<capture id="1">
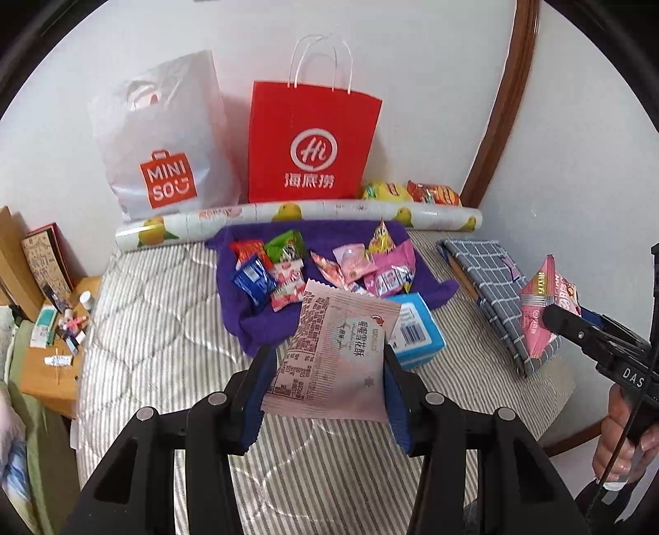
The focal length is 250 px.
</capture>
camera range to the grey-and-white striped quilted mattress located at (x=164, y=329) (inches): 11.8
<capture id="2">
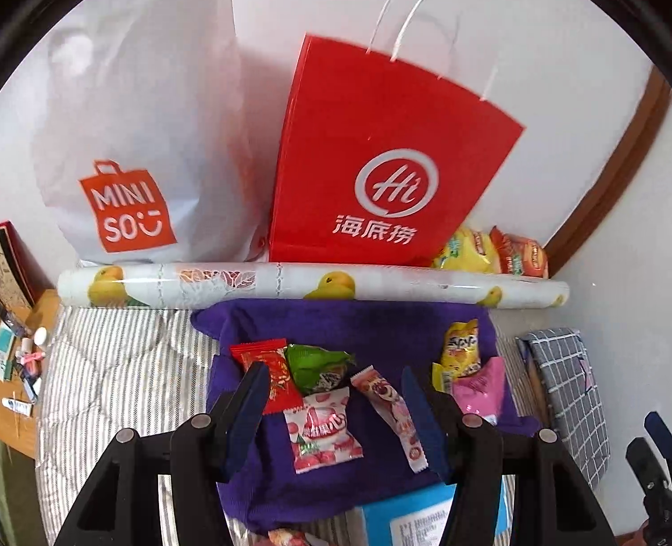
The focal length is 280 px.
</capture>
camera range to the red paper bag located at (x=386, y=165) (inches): 9.4
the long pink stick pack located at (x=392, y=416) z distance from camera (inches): 9.7
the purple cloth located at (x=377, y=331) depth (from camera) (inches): 12.6
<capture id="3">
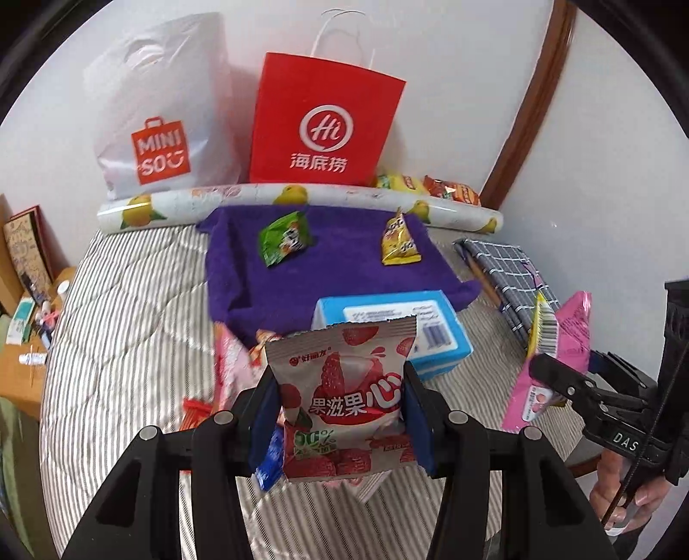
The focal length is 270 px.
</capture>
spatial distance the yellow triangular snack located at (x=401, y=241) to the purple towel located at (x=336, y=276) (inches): 4.7
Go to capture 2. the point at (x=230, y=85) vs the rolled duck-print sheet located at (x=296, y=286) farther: rolled duck-print sheet located at (x=296, y=286)
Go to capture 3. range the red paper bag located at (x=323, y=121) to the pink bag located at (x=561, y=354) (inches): 16.6
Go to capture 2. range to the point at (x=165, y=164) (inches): 6.6
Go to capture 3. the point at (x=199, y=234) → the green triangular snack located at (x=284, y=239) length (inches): 5.9
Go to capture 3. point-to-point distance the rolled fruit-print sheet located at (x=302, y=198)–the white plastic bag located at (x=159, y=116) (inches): 10.2
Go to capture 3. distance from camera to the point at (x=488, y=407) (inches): 11.1
